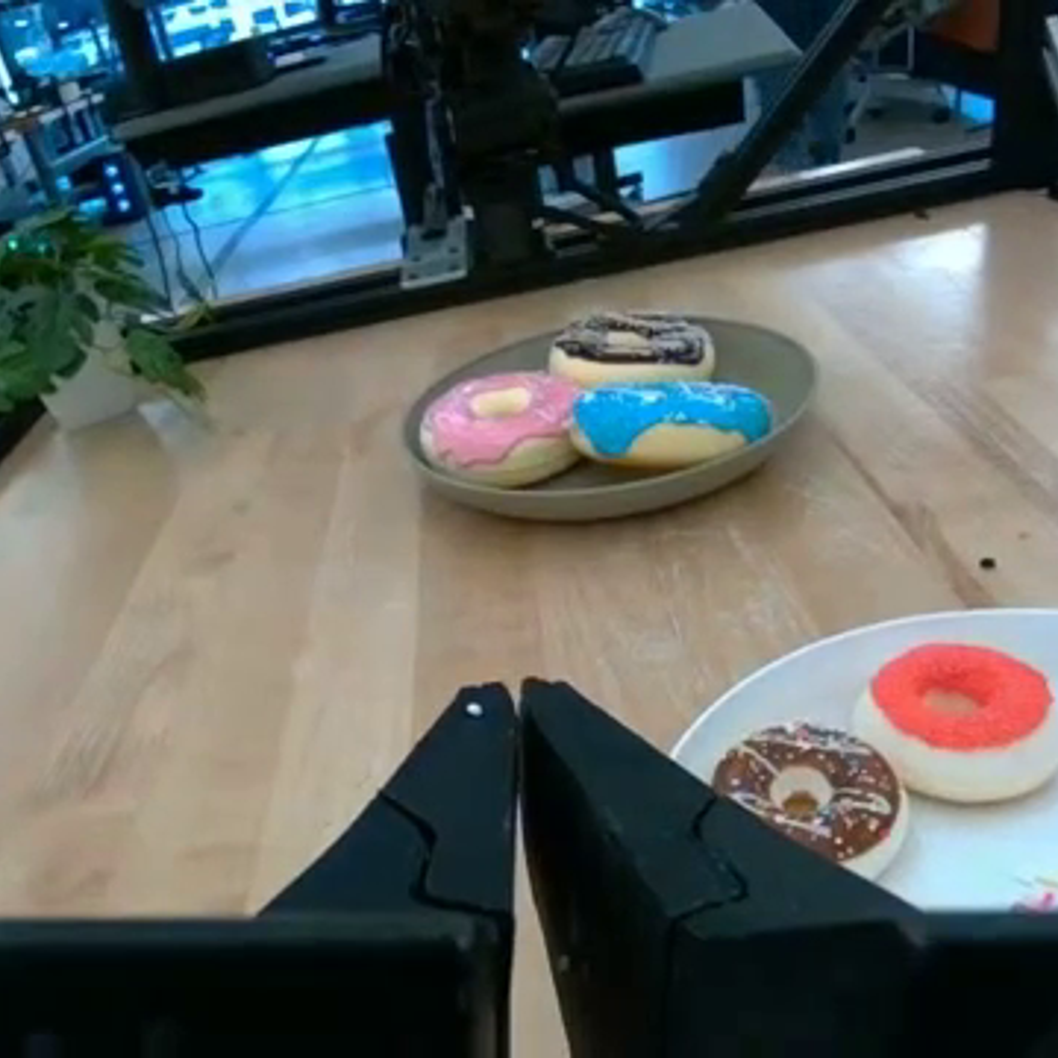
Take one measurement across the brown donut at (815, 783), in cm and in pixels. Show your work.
Actual size ≈ 4.1 cm
Opposite edges: (748, 740), (890, 829)
Size in pixels = √((890 - 748)² + (829 - 740)²) = 168 px
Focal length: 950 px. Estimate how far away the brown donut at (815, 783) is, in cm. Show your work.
Depth = focal length · actual size / size in pixels = 950 · 4.1 / 168 = 23.2 cm
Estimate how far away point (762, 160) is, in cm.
66.8
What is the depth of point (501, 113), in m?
0.644
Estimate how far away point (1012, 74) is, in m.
0.606
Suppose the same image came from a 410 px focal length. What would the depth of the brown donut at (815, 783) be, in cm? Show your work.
Depth = focal length · actual size / size in pixels = 410 · 4.1 / 168 = 10.0 cm
